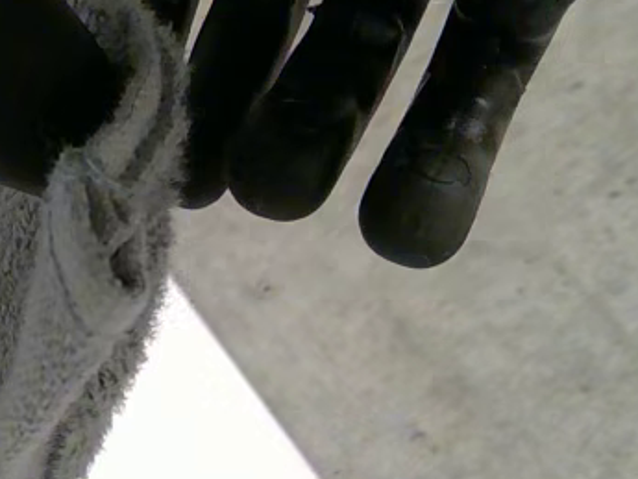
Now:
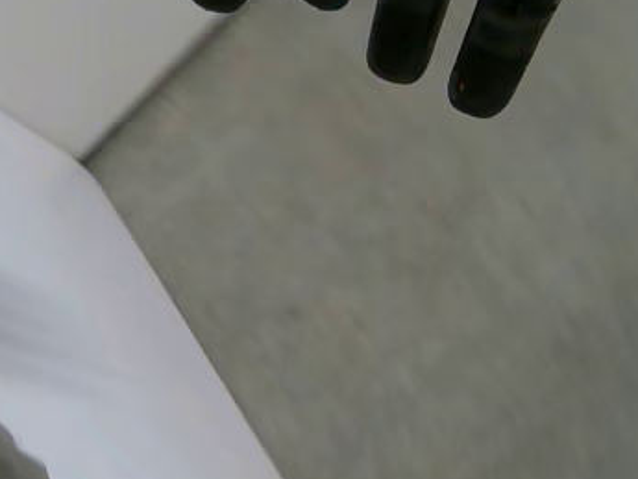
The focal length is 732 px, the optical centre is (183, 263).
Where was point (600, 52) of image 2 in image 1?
out of view
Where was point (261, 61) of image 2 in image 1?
out of view
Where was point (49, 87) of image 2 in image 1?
out of view
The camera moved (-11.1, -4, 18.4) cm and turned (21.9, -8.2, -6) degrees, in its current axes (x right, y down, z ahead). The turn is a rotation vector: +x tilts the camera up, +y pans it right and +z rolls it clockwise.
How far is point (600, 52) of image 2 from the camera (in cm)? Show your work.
In image 1: out of view, so can't triangulate
Depth by eye ≈ 62.9 cm
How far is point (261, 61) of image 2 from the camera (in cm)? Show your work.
In image 1: out of view, so can't triangulate
Depth by eye ≈ 83.8 cm
